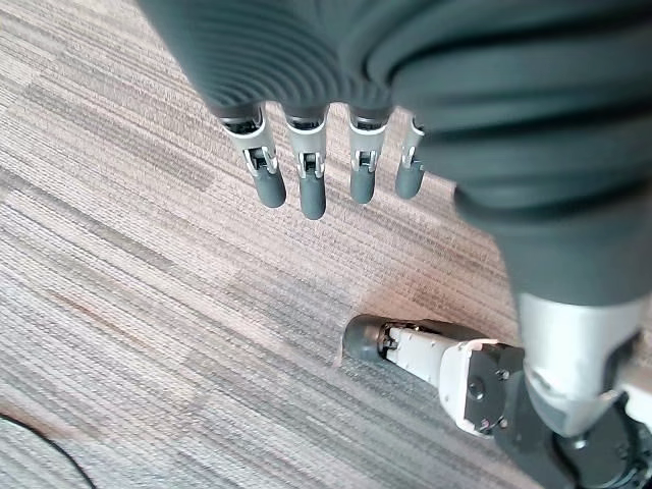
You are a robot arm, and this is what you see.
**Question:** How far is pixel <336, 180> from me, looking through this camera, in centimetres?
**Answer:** 49.5 cm

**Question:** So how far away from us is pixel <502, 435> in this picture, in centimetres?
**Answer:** 18.8 cm

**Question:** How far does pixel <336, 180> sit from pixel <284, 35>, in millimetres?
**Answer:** 443 mm

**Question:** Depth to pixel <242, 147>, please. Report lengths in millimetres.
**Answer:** 127 mm

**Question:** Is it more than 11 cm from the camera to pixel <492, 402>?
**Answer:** Yes

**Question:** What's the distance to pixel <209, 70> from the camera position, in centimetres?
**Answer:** 7.1 cm

